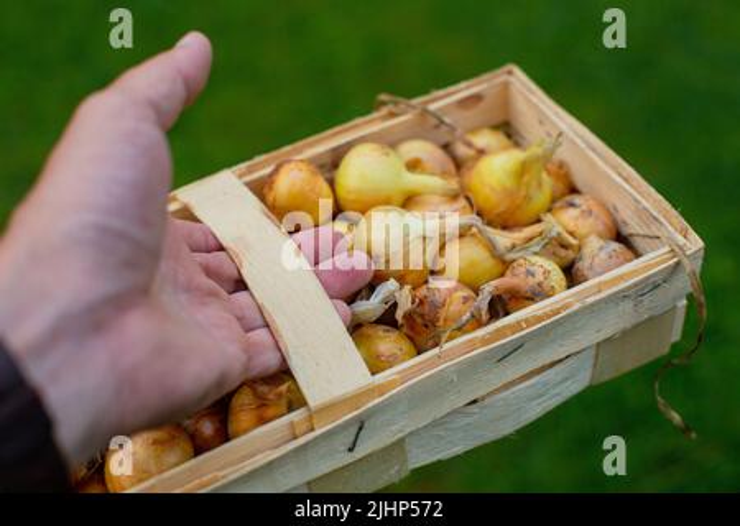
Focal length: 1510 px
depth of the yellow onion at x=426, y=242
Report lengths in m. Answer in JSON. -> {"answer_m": 0.764}
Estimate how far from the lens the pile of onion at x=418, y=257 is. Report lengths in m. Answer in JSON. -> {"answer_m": 0.760}
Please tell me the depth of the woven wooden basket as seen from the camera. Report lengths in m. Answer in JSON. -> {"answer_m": 0.713}
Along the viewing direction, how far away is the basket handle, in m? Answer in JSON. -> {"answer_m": 0.729}
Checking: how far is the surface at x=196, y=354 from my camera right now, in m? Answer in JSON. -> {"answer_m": 0.670}
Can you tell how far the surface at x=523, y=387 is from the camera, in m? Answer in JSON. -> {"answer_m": 0.746}
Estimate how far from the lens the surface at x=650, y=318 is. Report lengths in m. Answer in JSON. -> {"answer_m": 0.767}
